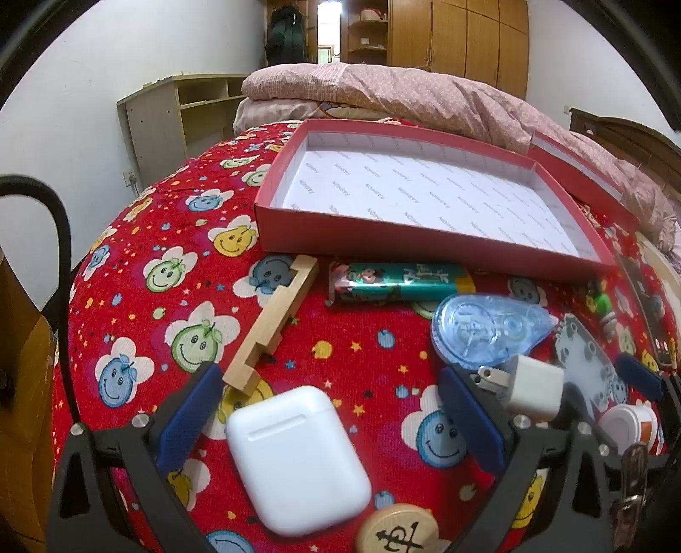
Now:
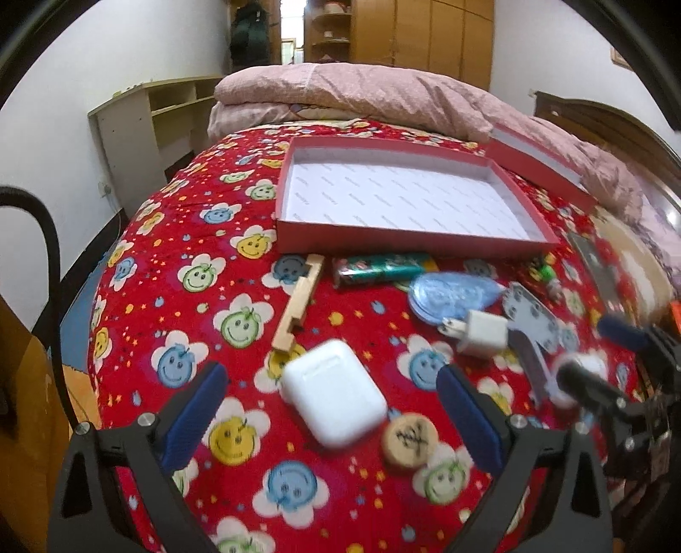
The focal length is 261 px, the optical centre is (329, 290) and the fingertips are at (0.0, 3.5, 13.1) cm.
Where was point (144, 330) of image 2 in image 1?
[96, 331]
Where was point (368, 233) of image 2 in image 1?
[380, 230]
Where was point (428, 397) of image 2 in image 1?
[437, 478]
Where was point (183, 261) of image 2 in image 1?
[154, 253]
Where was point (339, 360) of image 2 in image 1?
[305, 420]
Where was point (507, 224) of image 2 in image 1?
[556, 237]
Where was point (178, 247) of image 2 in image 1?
[154, 237]
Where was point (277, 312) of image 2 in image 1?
[243, 332]
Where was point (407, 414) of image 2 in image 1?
[401, 504]
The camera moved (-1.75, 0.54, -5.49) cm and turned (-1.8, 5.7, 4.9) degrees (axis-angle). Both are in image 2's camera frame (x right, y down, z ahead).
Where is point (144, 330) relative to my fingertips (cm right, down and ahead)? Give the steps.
Match in image 1: (96, 331)
Lens distortion: too large to triangulate
Estimated depth ≈ 15.2 cm
Right of the camera ≈ -13.3 cm
Down from the camera ≈ 2.9 cm
Offset = (right, down, depth) - fingertips = (-13.3, 2.9, 15.2) - (0.0, 3.5, 13.1) = (-13.3, -0.6, 2.1) cm
If I closed now, would that point be between the fingertips? no
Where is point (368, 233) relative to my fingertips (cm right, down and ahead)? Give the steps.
Match in image 1: (380, 230)
Lens distortion: small
With the camera's turn undone = (380, 230) rotated by (1.8, -5.7, -4.9) degrees = (348, 219)
Parallax in x = 348 - 368 = -20 px
Pixels from centre = 348 - 329 = 19 px
Depth = (focal length · move right - pixels from centre · move ahead) / parallax = (261 · (-1.75) - 19 · (-5.49)) / (-20) = (-456.75 - (-104.31)) / (-20) = -352.44 / (-20) = 17.6 cm
Right of the camera = (x - centre x) · depth / focal length = (368 - 329) · 17.6 / 261 = 2.6 cm
Down from the camera = (y - centre y) · depth / focal length = (233 - 290) · 17.6 / 261 = -3.8 cm
Offset = (right, down, depth) - fingertips = (2.6, -3.8, 17.6) - (0.0, 3.5, 13.1) = (2.6, -7.3, 4.5) cm
If I closed now, would that point be between the fingertips? no
